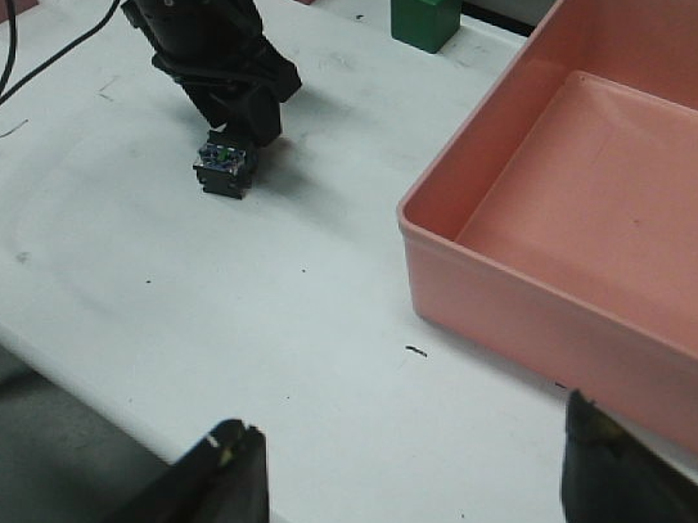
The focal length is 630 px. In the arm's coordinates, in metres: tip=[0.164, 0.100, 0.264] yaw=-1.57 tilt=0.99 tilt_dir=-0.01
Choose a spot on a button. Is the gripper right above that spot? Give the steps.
Button: at (224, 166)
Spot straight below the gripper: below the image
Error right in the image ≈ -0.129 m
Error up in the image ≈ 0.305 m
Image right, in the arm's axes = (cos(yaw), sin(yaw)) = (cos(-1.57), sin(-1.57)) = (0.001, -1.000)
Image up, in the arm's axes = (-sin(yaw), cos(yaw)) = (1.000, 0.001)
Move = error right × image right + error up × image up = -0.129 × (0.001, -1.000) + 0.305 × (1.000, 0.001) = (0.305, 0.129) m
New position = tip + move = (0.164, 0.100) + (0.305, 0.129) = (0.469, 0.229) m
Distance to move = √(0.305² + 0.129²) = 0.331 m
Lined up (within 0.02 m)? 0.331 ≥ 0.02, so no
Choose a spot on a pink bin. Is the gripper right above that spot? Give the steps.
Pink bin: at (607, 213)
Spot straight below the gripper: below the image
Error right in the image ≈ 0.156 m
Error up in the image ≈ 0.282 m
Image right, in the arm's axes = (cos(yaw), sin(yaw)) = (cos(-1.57), sin(-1.57)) = (0.001, -1.000)
Image up, in the arm's axes = (-sin(yaw), cos(yaw)) = (1.000, 0.001)
Move = error right × image right + error up × image up = 0.156 × (0.001, -1.000) + 0.282 × (1.000, 0.001) = (0.282, -0.156) m
New position = tip + move = (0.164, 0.100) + (0.282, -0.156) = (0.446, -0.056) m
Distance to move = √(0.282² + (-0.156)²) = 0.322 m
Lined up (within 0.02 m)? 0.322 ≥ 0.02, so no
